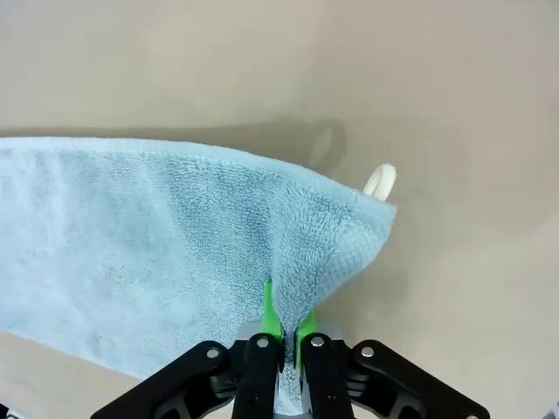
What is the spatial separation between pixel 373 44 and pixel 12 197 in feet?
0.722

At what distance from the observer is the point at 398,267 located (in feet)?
0.556

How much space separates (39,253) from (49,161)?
6.5 cm

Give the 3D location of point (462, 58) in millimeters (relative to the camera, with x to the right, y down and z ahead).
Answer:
(86, -75, 120)

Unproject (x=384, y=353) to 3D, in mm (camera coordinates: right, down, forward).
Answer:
(34, 46, 94)

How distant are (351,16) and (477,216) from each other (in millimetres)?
124

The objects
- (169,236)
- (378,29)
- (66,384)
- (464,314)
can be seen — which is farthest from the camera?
(66,384)

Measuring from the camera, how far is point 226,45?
12.4cm

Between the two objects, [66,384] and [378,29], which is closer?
[378,29]

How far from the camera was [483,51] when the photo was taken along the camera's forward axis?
117mm

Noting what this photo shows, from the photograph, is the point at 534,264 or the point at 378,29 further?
the point at 534,264

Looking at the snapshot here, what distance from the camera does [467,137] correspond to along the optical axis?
0.448 ft

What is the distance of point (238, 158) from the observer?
0.126m

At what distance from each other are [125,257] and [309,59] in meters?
0.136

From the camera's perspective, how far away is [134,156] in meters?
0.134

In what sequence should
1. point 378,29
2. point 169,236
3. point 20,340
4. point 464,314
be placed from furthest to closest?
1. point 20,340
2. point 464,314
3. point 169,236
4. point 378,29

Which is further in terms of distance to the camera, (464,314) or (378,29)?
(464,314)

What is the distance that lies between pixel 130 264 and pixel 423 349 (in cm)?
20.2

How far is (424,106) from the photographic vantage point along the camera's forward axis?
0.433ft

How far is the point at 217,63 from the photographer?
0.419 ft

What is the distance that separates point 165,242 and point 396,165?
119 millimetres

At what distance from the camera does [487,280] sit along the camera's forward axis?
0.568 ft

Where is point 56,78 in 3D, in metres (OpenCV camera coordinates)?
(-0.120, -0.074, 0.128)
